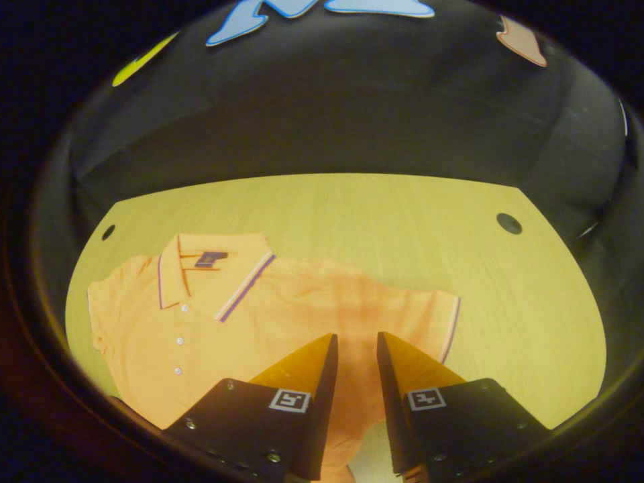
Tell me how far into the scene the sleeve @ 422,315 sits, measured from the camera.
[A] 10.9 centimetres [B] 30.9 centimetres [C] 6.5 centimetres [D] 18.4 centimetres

[D]

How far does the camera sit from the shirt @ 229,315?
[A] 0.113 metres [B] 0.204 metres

[B]

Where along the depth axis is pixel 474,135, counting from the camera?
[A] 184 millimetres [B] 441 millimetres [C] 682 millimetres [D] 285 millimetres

[D]

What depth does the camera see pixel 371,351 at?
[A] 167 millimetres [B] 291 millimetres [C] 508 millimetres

[A]

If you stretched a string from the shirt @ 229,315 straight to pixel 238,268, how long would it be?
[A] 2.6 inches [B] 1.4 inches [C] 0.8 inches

[A]

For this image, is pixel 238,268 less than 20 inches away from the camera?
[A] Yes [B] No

[A]

